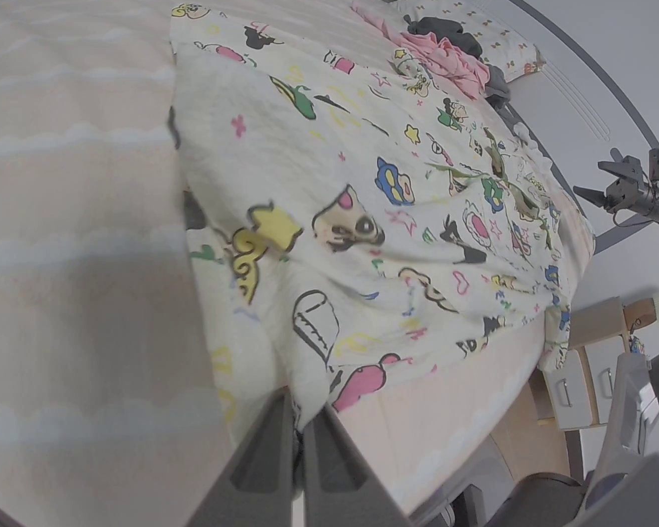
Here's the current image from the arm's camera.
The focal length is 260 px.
Find the depth of the point at column 387, row 82. In cm, please. No need to be exact.
Answer: 27 centimeters
The point at column 155, row 362 is how far from the point at column 387, row 82 (cm)? No need to be exact.
Answer: 35 centimeters
I want to know how far the point at column 179, row 218 is from the point at column 497, row 293. In cm, please. No need to be exact.
Answer: 25 centimeters
Depth to the point at column 75, row 278, please. In cm, please. No need to be exact.
Answer: 8 centimeters
Depth to the point at column 155, row 362, please. In cm, please. No need to be exact.
Answer: 9 centimeters
